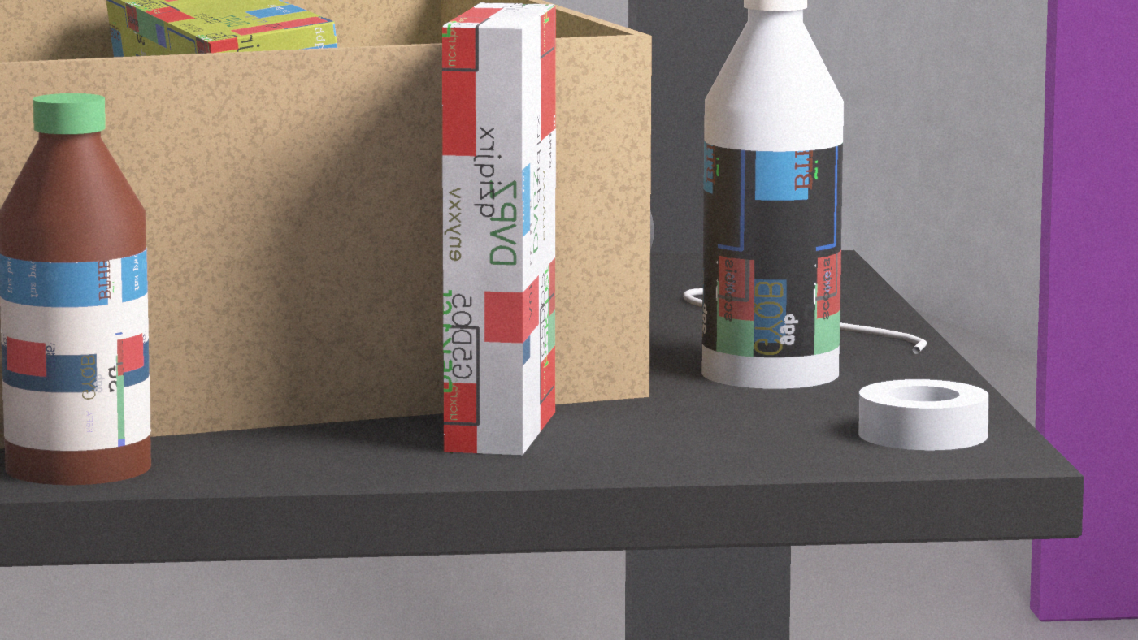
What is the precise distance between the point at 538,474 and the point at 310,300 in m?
0.150

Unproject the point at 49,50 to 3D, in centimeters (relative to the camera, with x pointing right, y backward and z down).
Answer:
(-26.8, -185.7, -13.9)

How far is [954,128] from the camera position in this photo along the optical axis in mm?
6085

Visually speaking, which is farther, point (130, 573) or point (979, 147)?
point (979, 147)

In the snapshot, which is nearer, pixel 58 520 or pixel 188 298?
pixel 58 520

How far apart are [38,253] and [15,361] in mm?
50

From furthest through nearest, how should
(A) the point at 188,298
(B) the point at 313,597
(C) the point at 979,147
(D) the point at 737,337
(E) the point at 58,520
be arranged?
(C) the point at 979,147, (B) the point at 313,597, (D) the point at 737,337, (A) the point at 188,298, (E) the point at 58,520

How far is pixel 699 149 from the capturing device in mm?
3242

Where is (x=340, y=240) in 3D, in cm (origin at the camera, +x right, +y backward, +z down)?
(-10.3, -162.1, -3.6)

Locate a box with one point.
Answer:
[498,227]

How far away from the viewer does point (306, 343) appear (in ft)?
5.330

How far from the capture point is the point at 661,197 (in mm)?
3247

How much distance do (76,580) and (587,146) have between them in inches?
118.48

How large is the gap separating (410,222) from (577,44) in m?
0.112

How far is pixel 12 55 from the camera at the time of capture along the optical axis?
1.851 meters

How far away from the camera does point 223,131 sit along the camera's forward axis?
159.2 centimetres

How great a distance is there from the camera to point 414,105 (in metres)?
1.621

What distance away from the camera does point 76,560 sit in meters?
1.508

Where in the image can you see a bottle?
[772,208]
